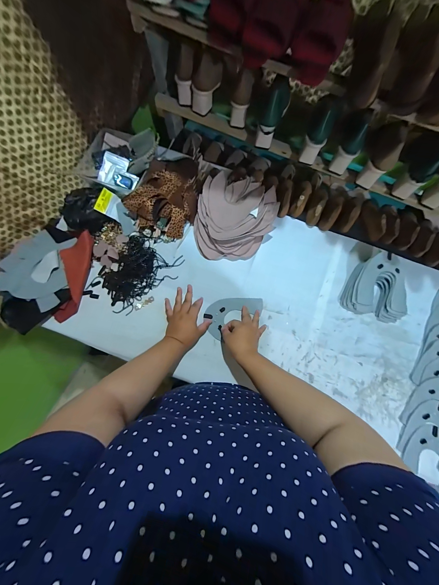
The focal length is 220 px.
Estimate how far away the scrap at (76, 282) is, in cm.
62.2
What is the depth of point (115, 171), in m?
0.676
